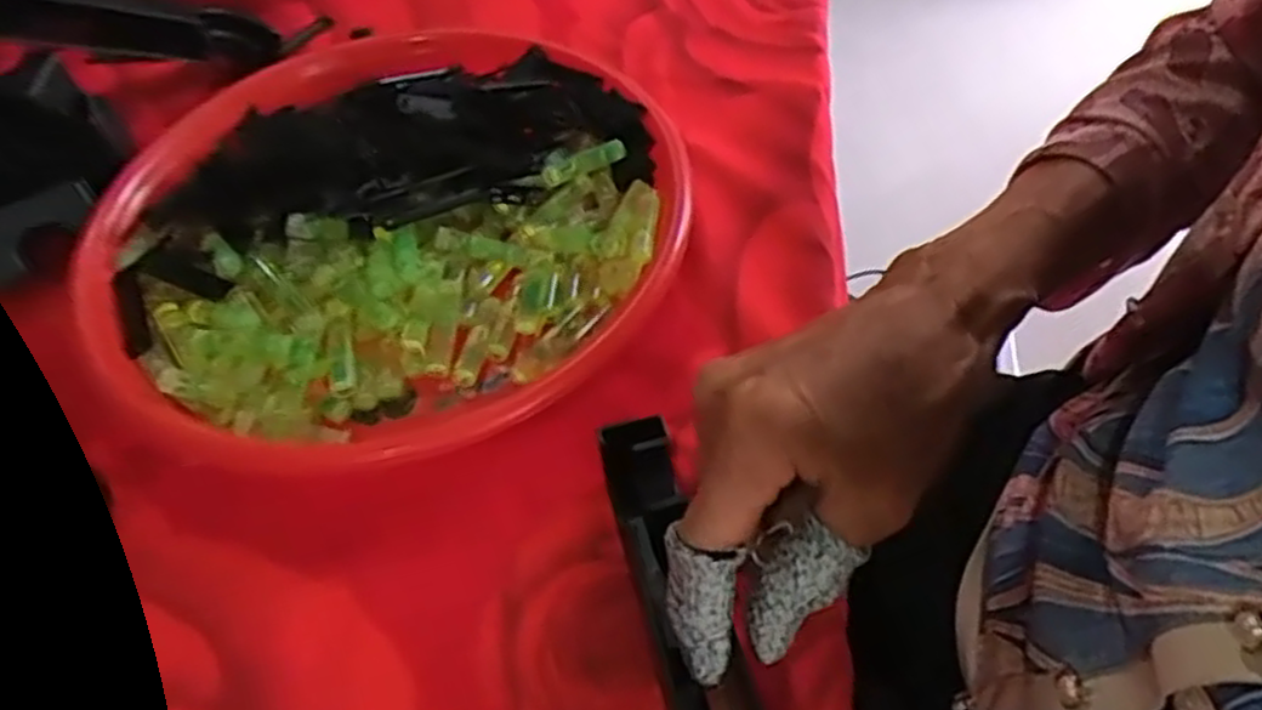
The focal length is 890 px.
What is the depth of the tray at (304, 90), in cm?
39.2
